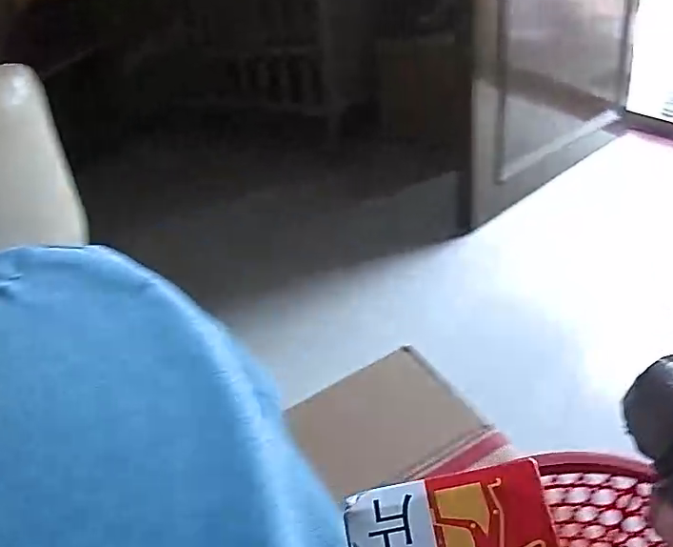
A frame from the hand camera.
Input: which is deeper the point at (x=122, y=100) or the point at (x=281, y=291)
Output: point at (x=122, y=100)
Input: Estimate the distance between the camera and the point at (x=37, y=350). Measure in m.
Output: 0.41
Input: Distance, the point at (x=122, y=100) to the point at (x=281, y=291) (m)?
Output: 1.58
Input: Tell me if the point at (x=427, y=298) is farther away than the point at (x=214, y=47).
Output: nope
Input: What depth would a depth sensor at the camera report for the point at (x=86, y=294) (m)?
Output: 0.46
Input: Estimate the distance between the camera and the point at (x=665, y=492). Measure in m.
Output: 0.15
Input: Can you estimate how far the point at (x=37, y=350) is from the point at (x=427, y=298) (m)?
Output: 1.04
